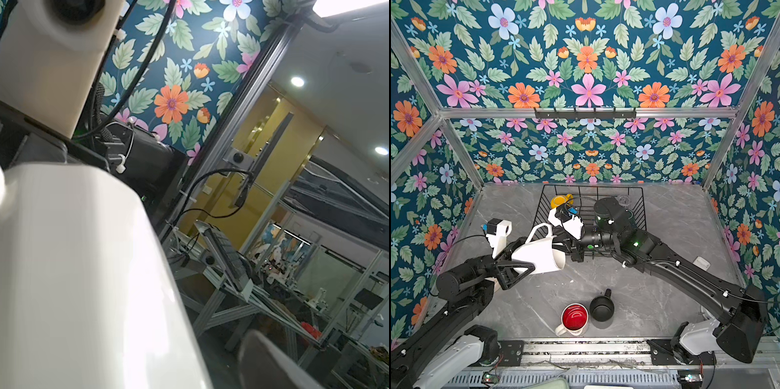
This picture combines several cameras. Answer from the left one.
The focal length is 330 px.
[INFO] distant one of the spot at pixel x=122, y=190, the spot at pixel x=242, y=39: the spot at pixel x=242, y=39
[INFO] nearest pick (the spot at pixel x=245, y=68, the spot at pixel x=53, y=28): the spot at pixel x=53, y=28
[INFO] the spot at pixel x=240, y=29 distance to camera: 86.0 cm
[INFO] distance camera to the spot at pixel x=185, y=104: 84.8 cm
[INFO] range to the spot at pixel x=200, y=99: 86.1 cm
